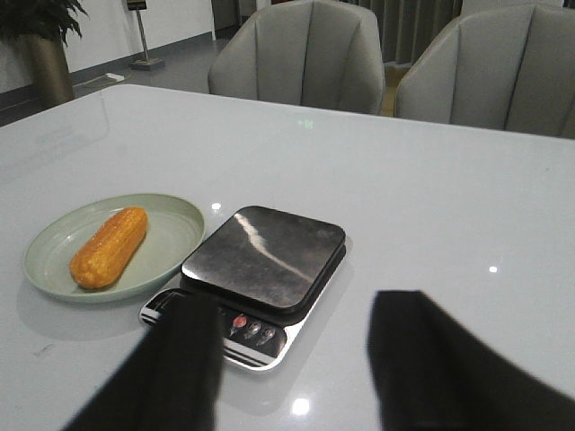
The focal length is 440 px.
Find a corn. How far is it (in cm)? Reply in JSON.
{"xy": [101, 260], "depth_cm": 45.6}
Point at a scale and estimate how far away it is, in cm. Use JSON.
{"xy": [266, 265], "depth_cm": 44.4}
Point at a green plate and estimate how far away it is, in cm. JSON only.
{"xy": [176, 228], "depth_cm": 56.0}
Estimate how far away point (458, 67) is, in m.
1.062
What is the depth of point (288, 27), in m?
1.218
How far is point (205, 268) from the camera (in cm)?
44.2
